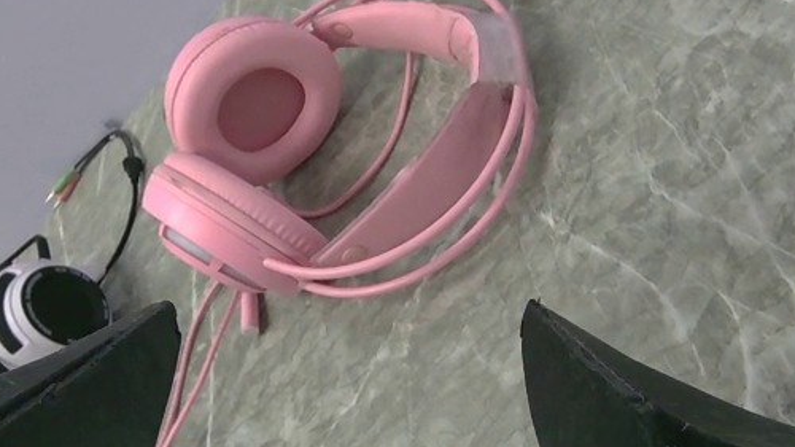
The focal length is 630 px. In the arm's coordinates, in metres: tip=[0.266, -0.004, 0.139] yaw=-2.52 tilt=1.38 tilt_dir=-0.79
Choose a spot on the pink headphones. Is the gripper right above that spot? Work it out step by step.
Pink headphones: pixel (255, 83)
Spot straight below the gripper: (584, 408)
Gap right in the picture ≈ -0.139 m
Gap up in the picture ≈ 0.191 m
Picture right, in the arm's axes = (cos(yaw), sin(yaw)) = (cos(-2.52), sin(-2.52)) = (-0.813, -0.582)
Picture up, in the arm's axes = (-sin(yaw), cos(yaw)) = (0.582, -0.813)
Move = gap right · picture right + gap up · picture up = -0.139 · (-0.813, -0.582) + 0.191 · (0.582, -0.813) = (0.224, -0.074) m
Goal = tip + move = (0.266, -0.004) + (0.224, -0.074) = (0.490, -0.078) m
Distance to move = √(0.224² + (-0.074)²) = 0.236 m
Lined up (within 0.02 m)? 0.236 ≥ 0.02, so no
